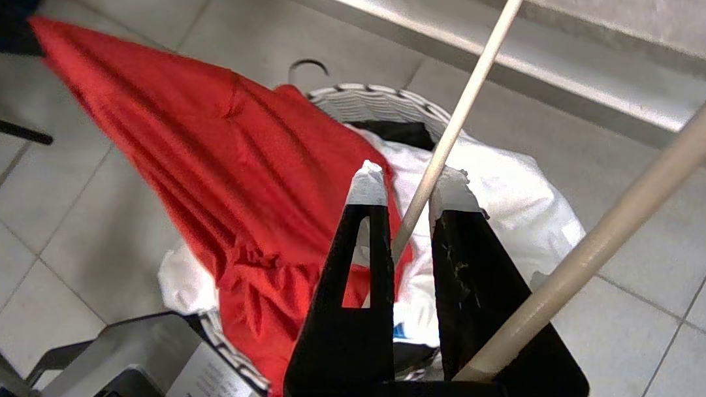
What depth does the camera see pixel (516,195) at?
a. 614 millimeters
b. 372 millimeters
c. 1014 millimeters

b

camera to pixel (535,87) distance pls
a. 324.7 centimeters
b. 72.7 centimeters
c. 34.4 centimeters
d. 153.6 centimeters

b

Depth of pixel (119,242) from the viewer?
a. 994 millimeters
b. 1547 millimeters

a

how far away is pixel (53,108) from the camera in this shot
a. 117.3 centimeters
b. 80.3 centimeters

a

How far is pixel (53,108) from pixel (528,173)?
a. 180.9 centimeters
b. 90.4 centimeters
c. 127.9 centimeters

c

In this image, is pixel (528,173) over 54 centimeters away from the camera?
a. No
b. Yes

a

